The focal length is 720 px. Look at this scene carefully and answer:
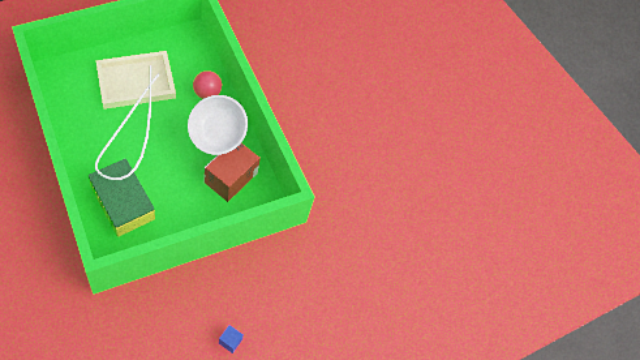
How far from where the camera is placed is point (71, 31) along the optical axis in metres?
1.03

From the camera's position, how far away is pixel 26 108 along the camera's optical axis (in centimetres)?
100.7

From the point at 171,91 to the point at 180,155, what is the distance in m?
0.10

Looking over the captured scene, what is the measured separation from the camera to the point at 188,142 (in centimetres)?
102.0

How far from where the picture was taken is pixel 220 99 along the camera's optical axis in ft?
3.19

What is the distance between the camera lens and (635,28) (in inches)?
89.01

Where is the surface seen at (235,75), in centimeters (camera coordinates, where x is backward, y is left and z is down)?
(-105.1, 12.6, -15.5)

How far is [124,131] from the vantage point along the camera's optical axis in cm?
101.2

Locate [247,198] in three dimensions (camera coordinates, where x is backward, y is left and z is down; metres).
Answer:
(-0.992, 0.102, 0.026)

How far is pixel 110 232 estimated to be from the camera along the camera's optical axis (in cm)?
93.4

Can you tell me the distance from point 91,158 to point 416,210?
0.46 meters

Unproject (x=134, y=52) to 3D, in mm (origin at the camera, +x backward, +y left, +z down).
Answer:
(-1082, 287, -197)

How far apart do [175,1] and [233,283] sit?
1.458ft

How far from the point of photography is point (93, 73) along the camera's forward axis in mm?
1052

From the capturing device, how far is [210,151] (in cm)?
95.6
